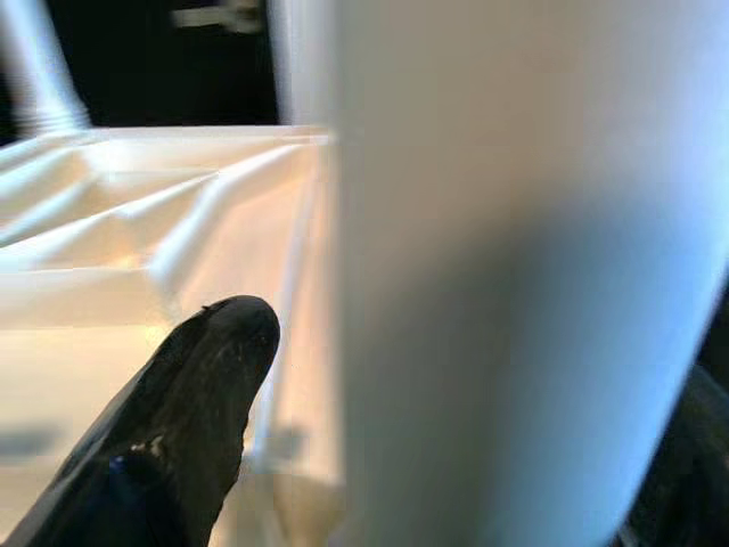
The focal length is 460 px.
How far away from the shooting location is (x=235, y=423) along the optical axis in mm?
77

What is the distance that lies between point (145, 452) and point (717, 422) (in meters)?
0.070

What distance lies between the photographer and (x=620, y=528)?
0.064m

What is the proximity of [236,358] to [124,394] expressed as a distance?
0.018 metres

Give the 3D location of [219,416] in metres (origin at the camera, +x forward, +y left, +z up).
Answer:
(0.070, 0.022, -0.023)

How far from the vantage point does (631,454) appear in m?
0.061

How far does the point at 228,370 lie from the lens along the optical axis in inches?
2.86

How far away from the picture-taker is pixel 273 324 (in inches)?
3.61

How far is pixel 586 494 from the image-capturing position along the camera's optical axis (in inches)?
2.49

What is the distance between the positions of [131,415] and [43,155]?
464mm

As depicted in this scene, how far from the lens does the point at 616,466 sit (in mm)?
62

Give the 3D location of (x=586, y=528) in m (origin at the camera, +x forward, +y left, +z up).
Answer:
(0.065, -0.031, -0.037)

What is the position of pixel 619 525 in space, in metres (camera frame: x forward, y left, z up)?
(0.064, -0.036, -0.036)

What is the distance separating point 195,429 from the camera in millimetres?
64

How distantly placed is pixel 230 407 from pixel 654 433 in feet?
0.201

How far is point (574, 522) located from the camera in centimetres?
6.5
